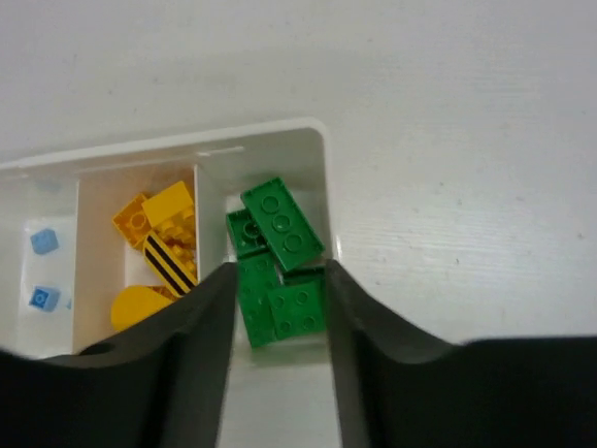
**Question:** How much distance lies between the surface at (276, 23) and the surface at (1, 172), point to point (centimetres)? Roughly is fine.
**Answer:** 25 cm

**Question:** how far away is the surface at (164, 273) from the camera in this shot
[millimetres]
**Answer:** 286 mm

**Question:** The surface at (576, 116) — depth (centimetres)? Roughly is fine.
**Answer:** 31 cm

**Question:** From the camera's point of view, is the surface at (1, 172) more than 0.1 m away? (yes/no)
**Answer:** yes

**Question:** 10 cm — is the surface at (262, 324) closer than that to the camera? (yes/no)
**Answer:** no

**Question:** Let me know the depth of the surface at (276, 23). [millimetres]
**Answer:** 360 mm

